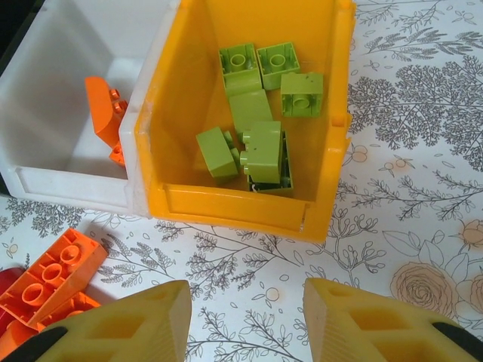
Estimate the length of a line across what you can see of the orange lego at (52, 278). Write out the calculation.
Real size ≈ 3.6 cm
Edge pixels: (36, 261), (70, 296)
Apparent size = sqrt((70 - 36)^2 + (296 - 261)^2) = 49 px
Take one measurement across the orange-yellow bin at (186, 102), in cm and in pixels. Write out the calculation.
Real size ≈ 12.2 cm
Edge pixels: (148, 91), (349, 123)
Apparent size = sqrt((349 - 148)^2 + (123 - 91)^2) = 204 px
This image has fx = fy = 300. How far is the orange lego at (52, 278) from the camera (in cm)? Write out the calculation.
Depth = focal length * real size / apparent size = 300 * 3.6 / 49 = 22.0 cm
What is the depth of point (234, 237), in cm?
22.2
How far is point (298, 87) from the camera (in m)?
0.22
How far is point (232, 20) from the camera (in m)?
0.24
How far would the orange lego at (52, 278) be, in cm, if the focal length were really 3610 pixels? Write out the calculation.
Depth = focal length * real size / apparent size = 3610 * 3.6 / 49 = 265.2 cm
